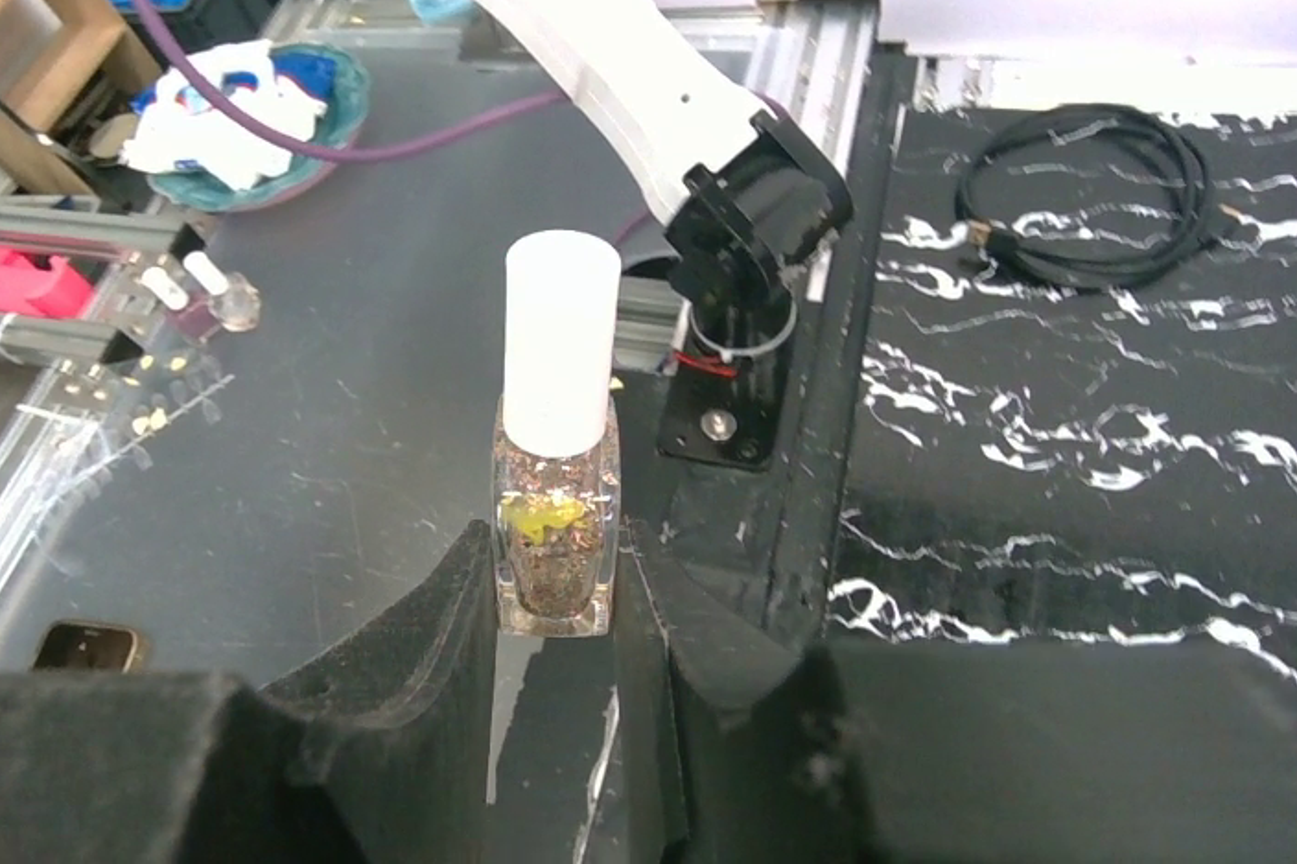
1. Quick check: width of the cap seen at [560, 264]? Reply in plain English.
Around 0.6 inches, I'd say.
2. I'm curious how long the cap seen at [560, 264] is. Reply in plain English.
around 1.3 inches
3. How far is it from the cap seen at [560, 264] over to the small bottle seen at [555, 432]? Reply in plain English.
Looks like 1.0 inches.
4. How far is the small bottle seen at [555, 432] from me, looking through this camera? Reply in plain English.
4.7 inches.
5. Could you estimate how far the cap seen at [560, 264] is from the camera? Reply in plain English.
That's 4.2 inches.
